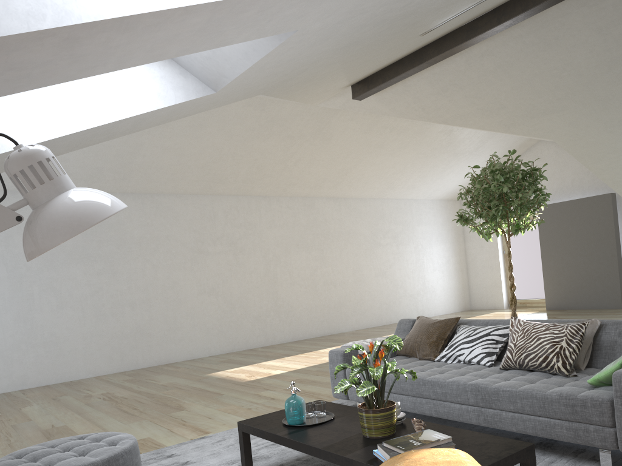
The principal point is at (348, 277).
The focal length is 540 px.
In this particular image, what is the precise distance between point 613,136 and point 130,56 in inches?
267

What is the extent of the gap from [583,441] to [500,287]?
10.4m

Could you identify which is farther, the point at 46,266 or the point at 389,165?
the point at 389,165

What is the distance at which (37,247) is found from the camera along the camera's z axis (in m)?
0.73

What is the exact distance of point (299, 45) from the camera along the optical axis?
10.9 ft

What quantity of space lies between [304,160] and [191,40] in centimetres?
706

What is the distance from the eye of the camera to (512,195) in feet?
13.6

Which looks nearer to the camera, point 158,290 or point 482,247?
point 158,290

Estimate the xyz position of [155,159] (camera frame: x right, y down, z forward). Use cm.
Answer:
(-283, -174, 792)

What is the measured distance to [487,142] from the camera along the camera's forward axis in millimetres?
10981

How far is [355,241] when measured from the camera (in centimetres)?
1134

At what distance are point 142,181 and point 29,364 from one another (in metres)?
3.10

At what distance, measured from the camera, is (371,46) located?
455 cm

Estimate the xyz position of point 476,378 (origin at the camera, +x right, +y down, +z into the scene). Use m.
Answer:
(0.81, 0.63, 3.40)

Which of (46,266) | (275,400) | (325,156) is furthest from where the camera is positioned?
(325,156)

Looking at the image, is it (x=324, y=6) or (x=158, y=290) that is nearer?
(x=324, y=6)

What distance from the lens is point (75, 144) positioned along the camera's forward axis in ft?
11.6

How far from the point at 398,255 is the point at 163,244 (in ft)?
17.4

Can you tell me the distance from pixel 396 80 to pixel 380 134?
269cm

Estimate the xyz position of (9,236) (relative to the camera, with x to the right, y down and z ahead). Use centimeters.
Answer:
(-469, -57, 746)

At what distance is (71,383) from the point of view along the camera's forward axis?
25.0 feet

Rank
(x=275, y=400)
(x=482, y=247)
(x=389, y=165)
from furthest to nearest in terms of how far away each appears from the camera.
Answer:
(x=482, y=247), (x=389, y=165), (x=275, y=400)

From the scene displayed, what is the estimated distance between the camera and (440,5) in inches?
156
